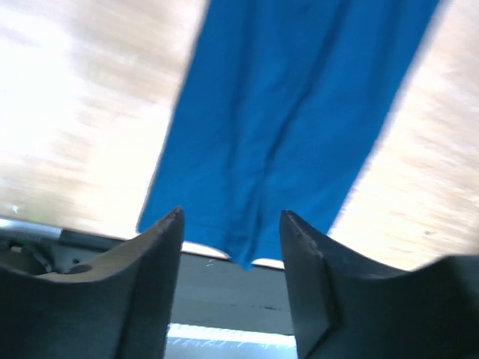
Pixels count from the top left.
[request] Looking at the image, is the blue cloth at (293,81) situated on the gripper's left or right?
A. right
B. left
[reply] A. right
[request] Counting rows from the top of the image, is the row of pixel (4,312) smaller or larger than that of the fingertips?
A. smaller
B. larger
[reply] B. larger
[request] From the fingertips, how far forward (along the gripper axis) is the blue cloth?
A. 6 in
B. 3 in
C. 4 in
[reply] A. 6 in
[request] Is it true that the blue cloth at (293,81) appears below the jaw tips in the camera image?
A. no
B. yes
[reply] A. no
